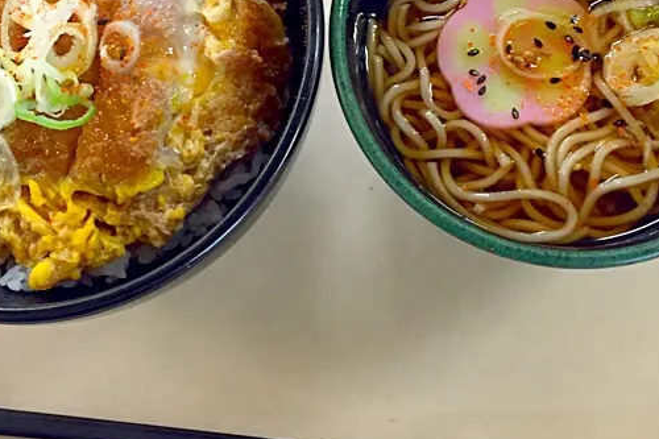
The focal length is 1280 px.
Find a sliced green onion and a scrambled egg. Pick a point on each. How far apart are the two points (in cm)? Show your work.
Sliced green onion: at (50, 123), depth ≈ 35.7 cm
Scrambled egg: at (129, 86), depth ≈ 35.7 cm
Difference in the image plane ≈ 2.4 cm
Depth difference = 35.7 − 35.7 = 0.0 cm
Total distance = √(difference in the image plane² + depth difference²) = √(2.4² + 0.0²) = 2.4 cm
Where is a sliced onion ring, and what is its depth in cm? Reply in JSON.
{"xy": [647, 65], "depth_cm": 35.8}
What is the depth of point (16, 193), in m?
0.360
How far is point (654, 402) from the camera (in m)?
0.364
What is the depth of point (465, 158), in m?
0.366
